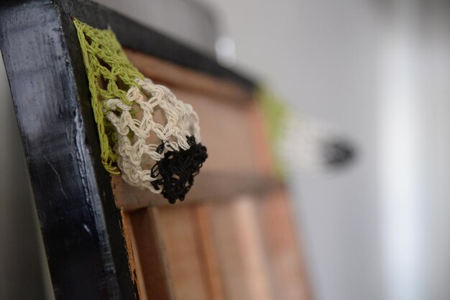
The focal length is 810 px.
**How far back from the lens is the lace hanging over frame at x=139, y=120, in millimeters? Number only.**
335

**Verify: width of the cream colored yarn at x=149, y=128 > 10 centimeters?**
No.

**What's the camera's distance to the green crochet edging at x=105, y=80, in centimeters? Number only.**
32.4

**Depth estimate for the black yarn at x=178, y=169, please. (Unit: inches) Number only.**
12.2

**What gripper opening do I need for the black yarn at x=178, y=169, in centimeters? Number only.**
2.4

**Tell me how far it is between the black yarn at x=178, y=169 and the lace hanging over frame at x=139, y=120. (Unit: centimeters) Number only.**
3.7

